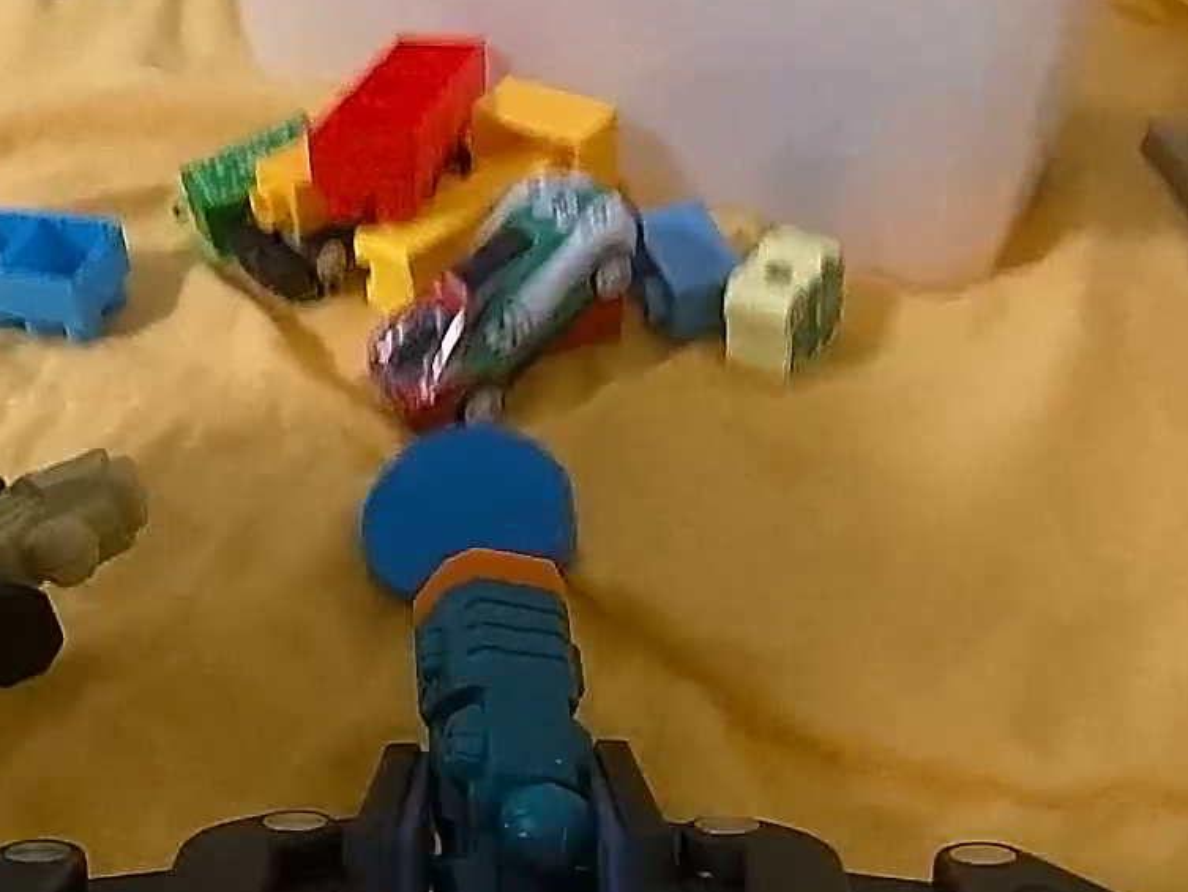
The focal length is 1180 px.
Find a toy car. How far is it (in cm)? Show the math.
Location: (557, 247)
Opposite edges: (397, 412), (615, 194)
Span in the image = sqrt((615 - 397)^2 + (412 - 194)^2) = 308 px
Actual span ≈ 6.4 cm
Depth = focal length * actual span / span in the image = 1180 * 6.4 / 308 = 24.5 cm
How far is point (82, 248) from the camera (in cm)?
27.9
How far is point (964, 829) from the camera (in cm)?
17.3
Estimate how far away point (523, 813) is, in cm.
11.6
